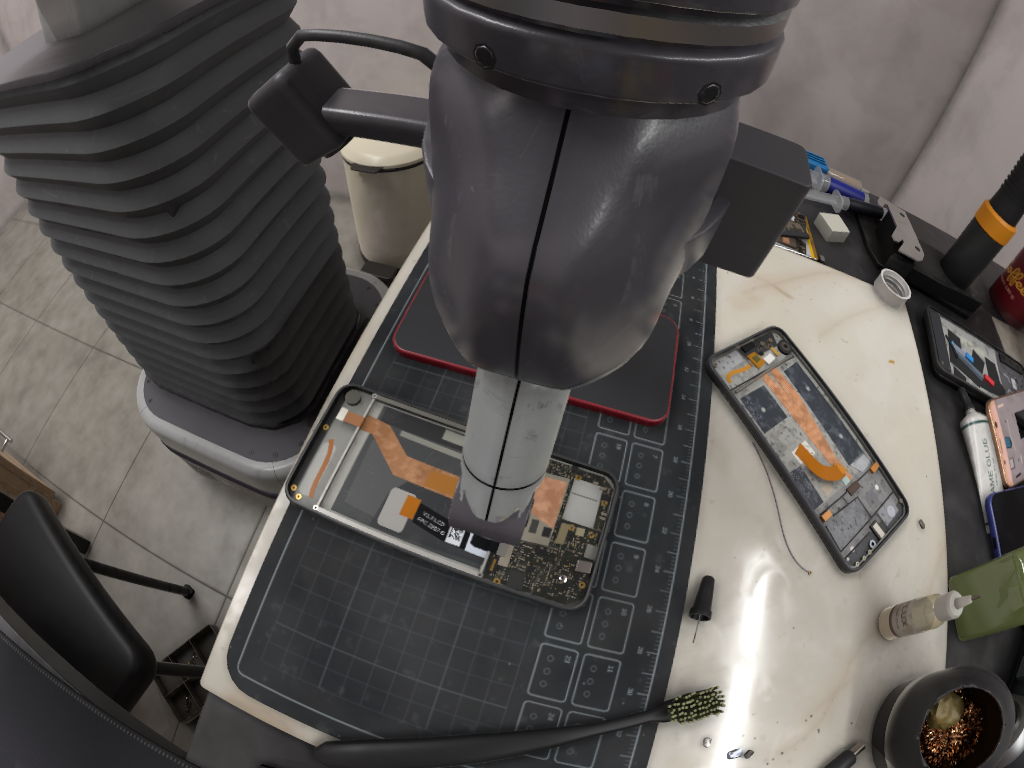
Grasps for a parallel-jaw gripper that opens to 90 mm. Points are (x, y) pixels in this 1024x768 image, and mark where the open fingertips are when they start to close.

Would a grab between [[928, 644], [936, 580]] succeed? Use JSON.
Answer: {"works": true}

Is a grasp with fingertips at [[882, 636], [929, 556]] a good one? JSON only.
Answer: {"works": false, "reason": "misses"}

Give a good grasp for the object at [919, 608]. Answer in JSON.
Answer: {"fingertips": [[927, 559], [932, 664]]}

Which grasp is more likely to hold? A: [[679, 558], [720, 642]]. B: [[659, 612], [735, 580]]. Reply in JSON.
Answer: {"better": "B", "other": "slips"}

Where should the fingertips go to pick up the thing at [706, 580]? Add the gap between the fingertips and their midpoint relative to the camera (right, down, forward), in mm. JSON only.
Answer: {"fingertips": [[654, 595], [742, 604]], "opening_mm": 47, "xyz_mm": [89, 103, 214]}

